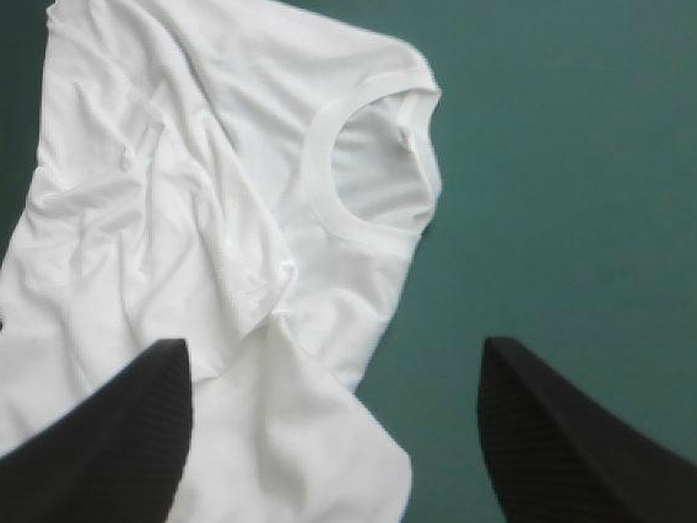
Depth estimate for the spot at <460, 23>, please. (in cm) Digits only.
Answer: 53.5
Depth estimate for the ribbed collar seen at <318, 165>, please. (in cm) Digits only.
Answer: 46.9
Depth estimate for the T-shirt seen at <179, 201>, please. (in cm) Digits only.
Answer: 45.3
